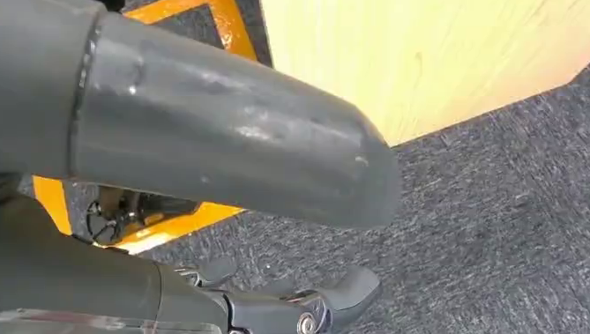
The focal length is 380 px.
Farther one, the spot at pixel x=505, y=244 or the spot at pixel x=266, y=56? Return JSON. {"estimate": "spot at pixel x=266, y=56"}
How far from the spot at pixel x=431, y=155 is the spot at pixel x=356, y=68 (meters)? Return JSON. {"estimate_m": 0.352}
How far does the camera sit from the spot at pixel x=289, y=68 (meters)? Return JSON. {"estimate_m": 0.425}
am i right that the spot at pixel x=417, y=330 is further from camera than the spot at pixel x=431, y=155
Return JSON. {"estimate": false}
